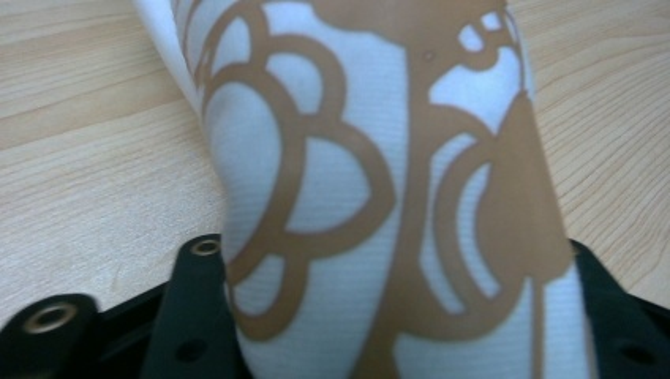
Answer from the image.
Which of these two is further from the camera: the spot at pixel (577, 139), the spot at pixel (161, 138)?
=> Of the spot at pixel (577, 139) and the spot at pixel (161, 138), the more distant from the viewpoint is the spot at pixel (577, 139).
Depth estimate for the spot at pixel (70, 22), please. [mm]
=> Along the camera's viewing axis, the spot at pixel (70, 22) is 138mm out.
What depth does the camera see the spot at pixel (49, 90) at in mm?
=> In this image, the depth of the spot at pixel (49, 90) is roughly 123mm.
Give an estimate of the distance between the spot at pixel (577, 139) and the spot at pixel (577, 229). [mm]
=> As the crow flies, the spot at pixel (577, 139) to the spot at pixel (577, 229) is 50mm.
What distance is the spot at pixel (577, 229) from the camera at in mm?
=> The z-distance from the camera to the spot at pixel (577, 229) is 142mm.
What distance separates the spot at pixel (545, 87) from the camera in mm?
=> The distance from the camera to the spot at pixel (545, 87) is 178mm.
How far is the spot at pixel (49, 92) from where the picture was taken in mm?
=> Relative to the camera, the spot at pixel (49, 92) sits at a depth of 123mm.
